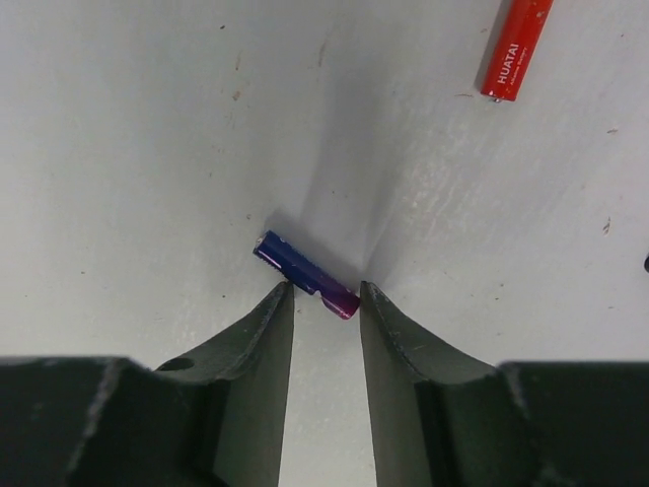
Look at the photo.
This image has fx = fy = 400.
[request] How far would I have to move to get from the red battery at (516, 48) to the blue-purple battery at (304, 274) in a straight line?
A: 2 in
B: 4 in
[reply] B
[request] Tell me which of the blue-purple battery at (304, 274) and the red battery at (516, 48) is more distant from the lens.
A: the blue-purple battery
B: the red battery
[reply] A
